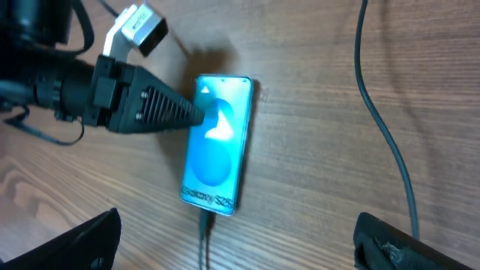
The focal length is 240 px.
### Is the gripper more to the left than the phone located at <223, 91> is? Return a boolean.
false

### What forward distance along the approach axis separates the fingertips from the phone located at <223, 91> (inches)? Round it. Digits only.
7

